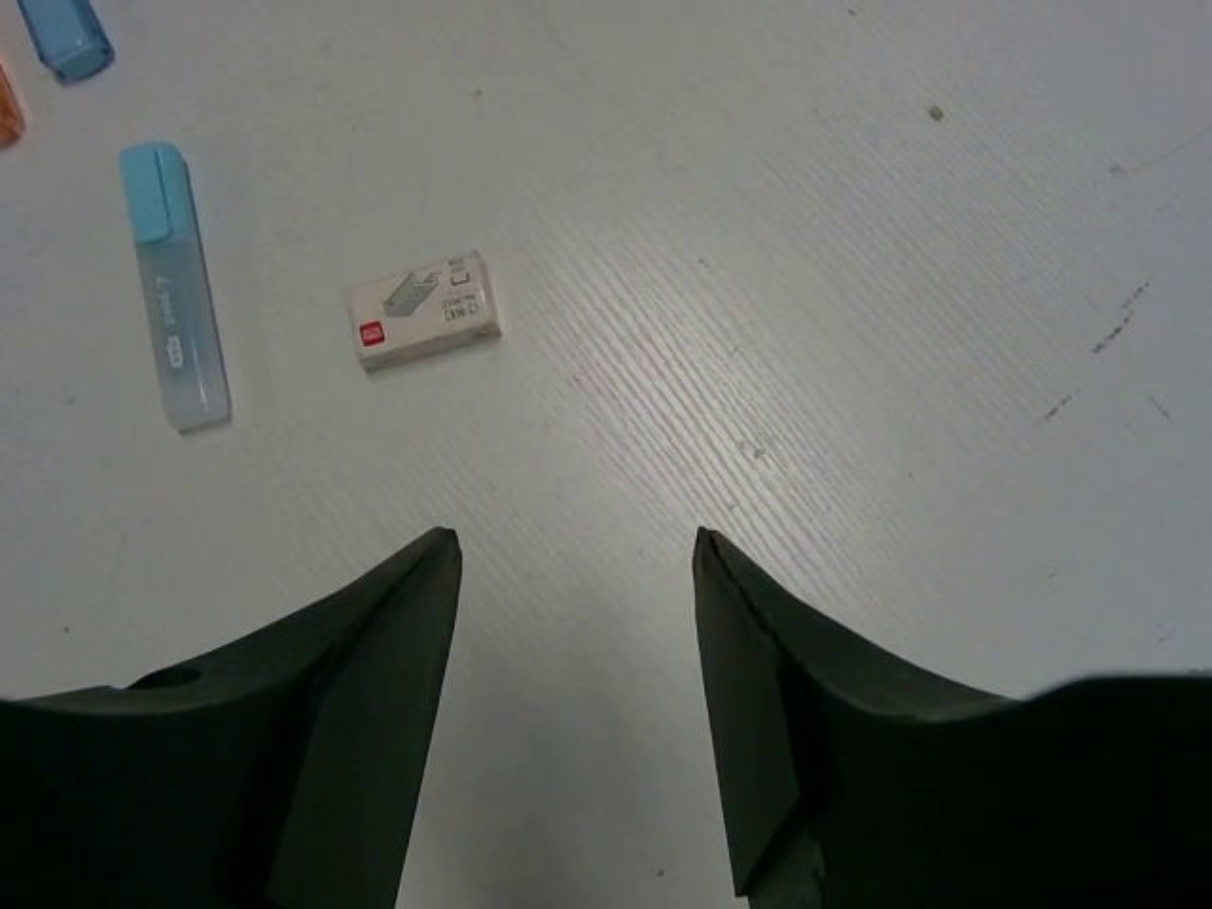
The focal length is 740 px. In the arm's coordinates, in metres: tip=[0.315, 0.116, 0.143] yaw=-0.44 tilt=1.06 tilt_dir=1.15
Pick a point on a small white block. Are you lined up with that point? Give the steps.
Small white block: at (427, 311)
Going straight down, the gripper lands at: (600, 569)
Offset right in the image ≈ -0.066 m
Offset up in the image ≈ 0.095 m
Image right, in the arm's axes = (cos(yaw), sin(yaw)) = (cos(-0.44), sin(-0.44)) = (0.905, -0.426)
Image up, in the arm's axes = (-sin(yaw), cos(yaw)) = (0.426, 0.905)
Move = offset right × image right + offset up × image up = -0.066 × (0.905, -0.426) + 0.095 × (0.426, 0.905) = (-0.019, 0.114) m
Goal = tip + move = (0.315, 0.116) + (-0.019, 0.114) = (0.296, 0.230) m
Length of the move = √((-0.019)² + 0.114²) = 0.116 m
Lined up (within 0.02 m)? 0.116 ≥ 0.02, so no
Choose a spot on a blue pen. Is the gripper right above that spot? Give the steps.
Blue pen: at (158, 194)
Going straight down, the gripper lands at: (600, 569)
Offset right in the image ≈ -0.178 m
Offset up in the image ≈ 0.145 m
Image right, in the arm's axes = (cos(yaw), sin(yaw)) = (cos(-0.44), sin(-0.44)) = (0.905, -0.426)
Image up, in the arm's axes = (-sin(yaw), cos(yaw)) = (0.426, 0.905)
Move = offset right × image right + offset up × image up = -0.178 × (0.905, -0.426) + 0.145 × (0.426, 0.905) = (-0.099, 0.207) m
Goal = tip + move = (0.315, 0.116) + (-0.099, 0.207) = (0.216, 0.323) m
Length of the move = √((-0.099)² + 0.207²) = 0.229 m
Lined up (within 0.02 m)? 0.229 ≥ 0.02, so no
